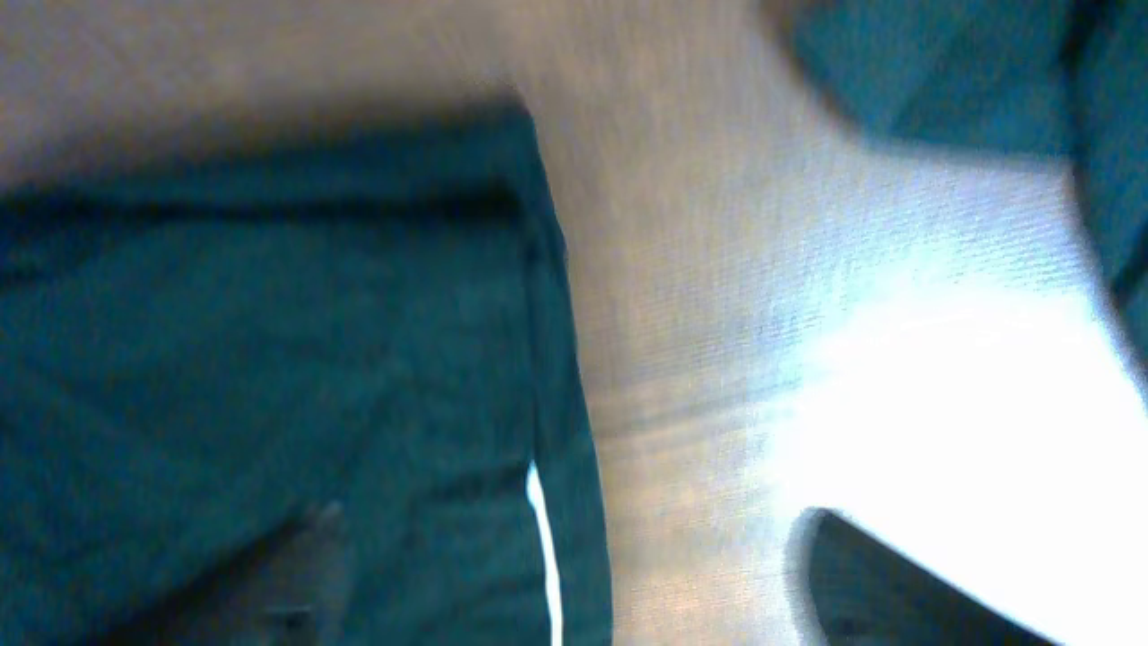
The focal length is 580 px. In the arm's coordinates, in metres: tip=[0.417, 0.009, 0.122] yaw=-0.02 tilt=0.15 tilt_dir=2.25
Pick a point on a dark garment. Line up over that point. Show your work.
Dark garment: at (289, 323)
Where the gripper would land: (605, 306)
Gap right in the image ~ -0.128 m
Gap up in the image ~ -0.012 m
Image right, in the arm's axes = (cos(yaw), sin(yaw)) = (cos(-0.02), sin(-0.02)) = (1.000, -0.020)
Image up, in the arm's axes = (-sin(yaw), cos(yaw)) = (0.020, 1.000)
Move = gap right * image right + gap up * image up = -0.128 * (1.000, -0.020) + (-0.012) * (0.020, 1.000) = (-0.128, -0.009) m
Goal = tip + move = (0.417, 0.009) + (-0.128, -0.009) = (0.289, 0.000) m
Distance to move = sqrt((-0.128)**2 + (-0.009)**2) = 0.128 m
Lined up before moving (within 0.02 m)? 0.128 >= 0.02, so no
